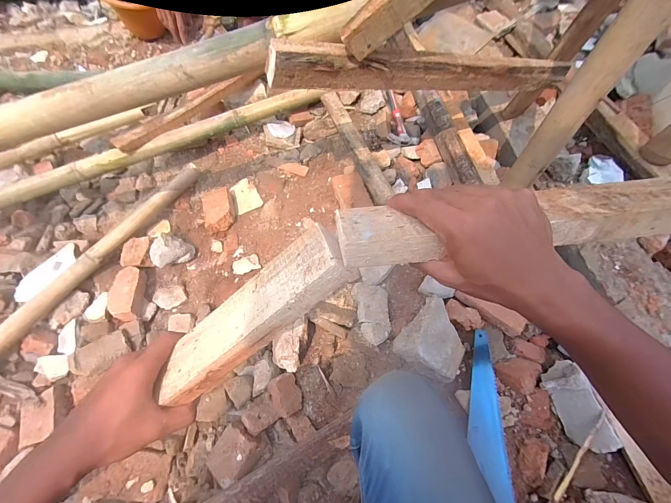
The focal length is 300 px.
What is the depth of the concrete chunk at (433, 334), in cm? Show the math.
Edge pixels: (402, 329), (458, 373)
Physical size ≈ 15.7 cm
Size in the image = sqrt((458 - 402)^2 + (373 - 329)^2) = 71 px
Depth = focal length * physical size / size in the image = 300 * 15.7 / 71 = 66.3 cm
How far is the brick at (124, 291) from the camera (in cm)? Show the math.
Edge pixels: (130, 266), (122, 322)
Physical size ≈ 14.9 cm
Size in the image = sqrt((130 - 122)^2 + (322 - 266)^2) = 57 px
Depth = focal length * physical size / size in the image = 300 * 14.9 / 57 = 78.4 cm
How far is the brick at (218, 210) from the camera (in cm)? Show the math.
Edge pixels: (215, 188), (221, 233)
Physical size ≈ 13.8 cm
Size in the image = sqrt((221 - 215)^2 + (233 - 188)^2) = 45 px
Depth = focal length * physical size / size in the image = 300 * 13.8 / 45 = 92.0 cm
